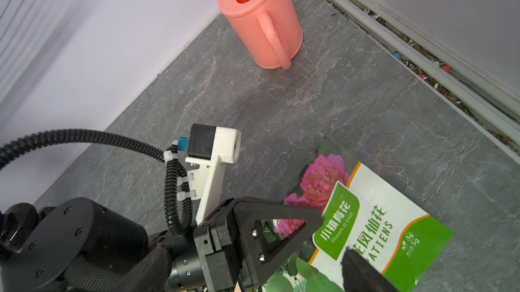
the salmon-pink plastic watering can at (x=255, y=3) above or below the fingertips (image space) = above
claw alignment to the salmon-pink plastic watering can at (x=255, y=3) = right by 2 millimetres; up by 122 millimetres
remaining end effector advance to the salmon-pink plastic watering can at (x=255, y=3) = 238 millimetres
